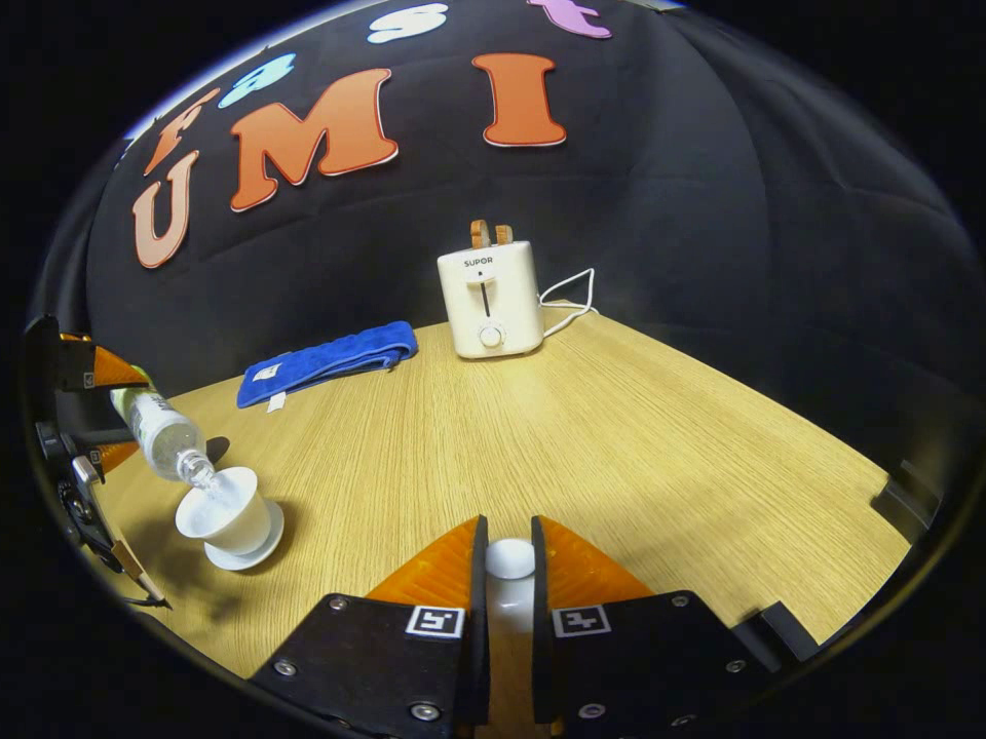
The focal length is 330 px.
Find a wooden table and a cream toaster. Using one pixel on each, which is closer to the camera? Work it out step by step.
Wooden table: pixel (626, 452), depth ~ 22.9 cm
Cream toaster: pixel (490, 298), depth ~ 42.0 cm
Compare the depths: 22.9 < 42.0
Closer: wooden table
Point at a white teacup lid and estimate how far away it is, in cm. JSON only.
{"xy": [510, 562], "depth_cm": 11.0}
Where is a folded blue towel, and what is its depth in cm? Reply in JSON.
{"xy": [328, 360], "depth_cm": 50.4}
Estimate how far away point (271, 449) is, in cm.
30.6
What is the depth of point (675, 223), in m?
0.582
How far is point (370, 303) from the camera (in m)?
0.626
